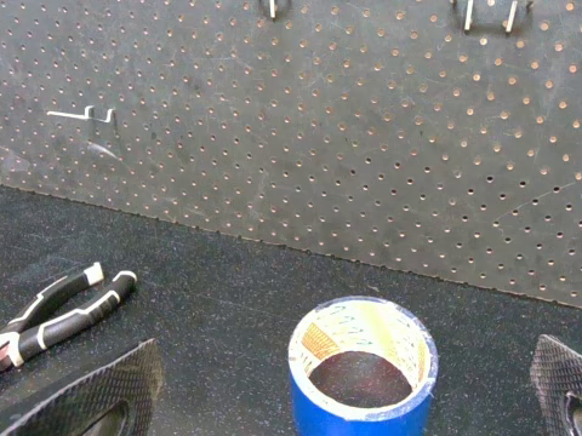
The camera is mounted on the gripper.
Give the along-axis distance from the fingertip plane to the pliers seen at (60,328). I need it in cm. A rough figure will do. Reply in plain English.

Approx. 14 cm.

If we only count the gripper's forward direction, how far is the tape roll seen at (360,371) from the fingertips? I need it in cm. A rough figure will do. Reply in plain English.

Estimated 12 cm.

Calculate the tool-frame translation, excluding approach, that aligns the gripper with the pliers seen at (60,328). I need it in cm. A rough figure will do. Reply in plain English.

To center the pliers seen at (60,328) on the tool axis, the gripper moves 21 cm to the left and 13 cm down.

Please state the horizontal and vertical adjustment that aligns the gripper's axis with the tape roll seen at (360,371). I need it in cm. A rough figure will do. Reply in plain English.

The move is 1 cm to the right and 15 cm down.

